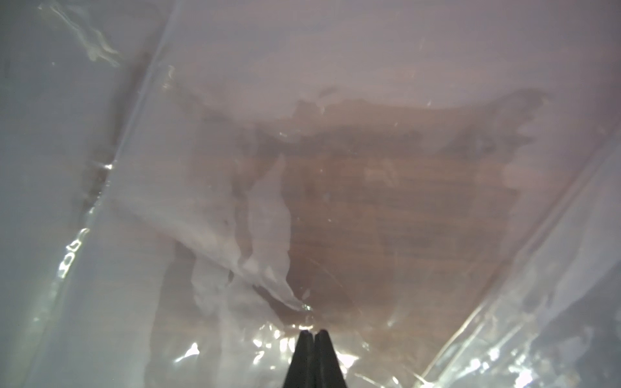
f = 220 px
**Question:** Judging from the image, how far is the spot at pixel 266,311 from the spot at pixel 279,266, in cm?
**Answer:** 2.3 cm

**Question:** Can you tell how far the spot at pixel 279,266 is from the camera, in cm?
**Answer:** 10.5 cm

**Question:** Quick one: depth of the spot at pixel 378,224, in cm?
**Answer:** 10.1 cm

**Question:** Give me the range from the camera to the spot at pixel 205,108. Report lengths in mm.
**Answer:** 101 mm

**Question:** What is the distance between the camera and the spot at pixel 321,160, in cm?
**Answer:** 9.9 cm

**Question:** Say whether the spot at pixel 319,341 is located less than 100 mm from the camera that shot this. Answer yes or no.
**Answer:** Yes

